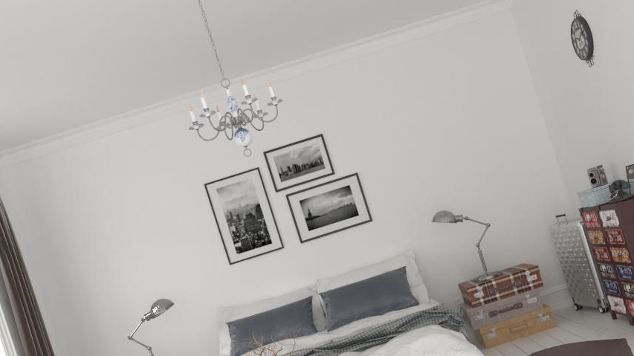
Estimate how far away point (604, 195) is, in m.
5.037
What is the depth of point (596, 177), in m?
5.024
